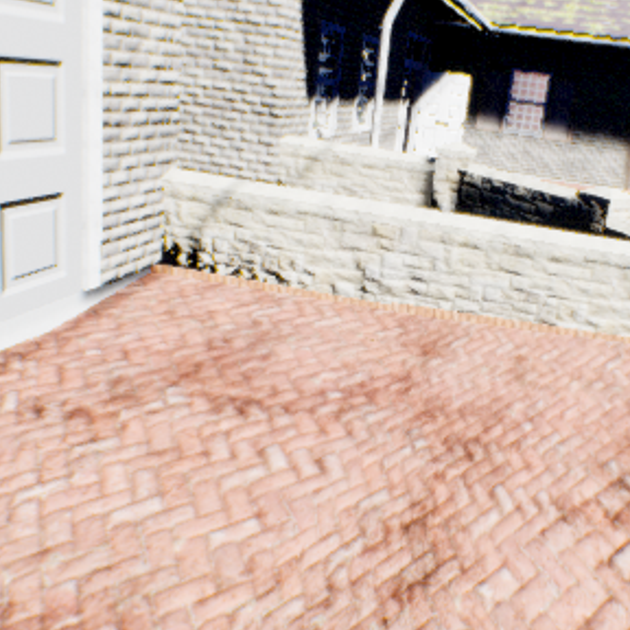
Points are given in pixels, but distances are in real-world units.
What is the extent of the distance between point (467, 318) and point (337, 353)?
49.8 inches

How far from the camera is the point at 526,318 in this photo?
19.0ft

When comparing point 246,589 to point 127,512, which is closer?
point 246,589

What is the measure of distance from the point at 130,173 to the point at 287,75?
3.35 meters

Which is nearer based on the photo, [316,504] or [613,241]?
[316,504]

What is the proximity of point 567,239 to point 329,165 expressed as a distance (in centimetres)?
394

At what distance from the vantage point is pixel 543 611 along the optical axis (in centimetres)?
320

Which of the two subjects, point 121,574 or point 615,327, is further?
point 615,327

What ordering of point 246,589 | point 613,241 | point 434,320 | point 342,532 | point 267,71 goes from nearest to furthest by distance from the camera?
point 246,589
point 342,532
point 613,241
point 434,320
point 267,71

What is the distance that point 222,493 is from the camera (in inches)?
158

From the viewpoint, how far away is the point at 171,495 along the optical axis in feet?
13.1

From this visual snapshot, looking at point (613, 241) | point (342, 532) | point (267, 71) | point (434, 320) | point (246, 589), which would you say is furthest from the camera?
point (267, 71)

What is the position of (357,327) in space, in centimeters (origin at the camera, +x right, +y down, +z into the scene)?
(39, 9, 588)

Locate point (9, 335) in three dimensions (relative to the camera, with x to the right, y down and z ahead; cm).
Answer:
(-208, 12, 538)

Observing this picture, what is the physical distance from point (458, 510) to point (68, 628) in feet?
6.19

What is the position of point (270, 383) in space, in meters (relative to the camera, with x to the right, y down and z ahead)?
(-0.27, 0.47, 5.05)

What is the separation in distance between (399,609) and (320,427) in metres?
1.51

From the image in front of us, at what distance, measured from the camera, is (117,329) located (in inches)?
228

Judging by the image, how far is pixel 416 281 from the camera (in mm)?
6030

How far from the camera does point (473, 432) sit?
4450mm

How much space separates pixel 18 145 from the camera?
16.3 ft

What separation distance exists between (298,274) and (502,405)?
7.91 ft

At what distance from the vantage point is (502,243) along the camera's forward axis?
18.6 feet
